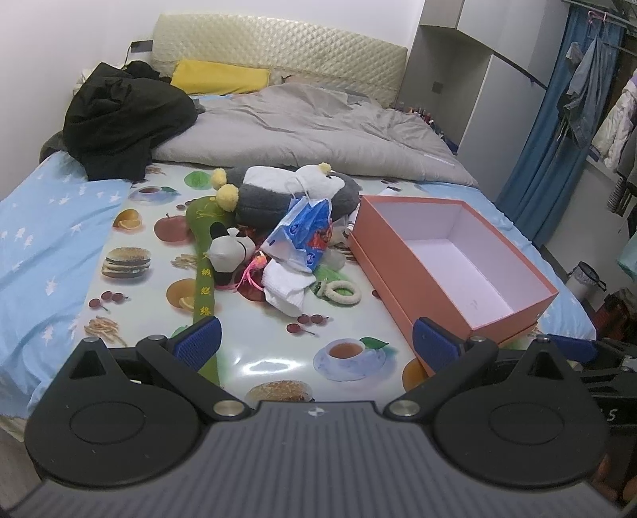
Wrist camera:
Need depth of the point at x=174, y=330 from the camera. Use a full sentence.
=> As far as I can tell, the point at x=174, y=330 is 37.9 centimetres from the camera.
Guess how far the point at x=362, y=246 is from the lens. Use a full sentence.
=> The range from the camera to the point at x=362, y=246 is 57.8 centimetres.
How far away from the viewer does the point at x=437, y=319 sit? Use a full sentence.
=> The z-distance from the camera to the point at x=437, y=319 is 38.8 centimetres.
What's the depth to the point at x=541, y=234? Use a full sentence.
=> The depth of the point at x=541, y=234 is 200.1 centimetres.
How far are the point at x=419, y=213 and the point at x=174, y=330 from each other? Use a full sentence.
=> A straight line from the point at x=419, y=213 to the point at x=174, y=330 would be 54.8 centimetres long.
how far apart the point at x=550, y=156 and the point at x=362, y=246
Use a full sentence.
=> Measured point to point, the point at x=550, y=156 and the point at x=362, y=246 are 228.5 centimetres apart.
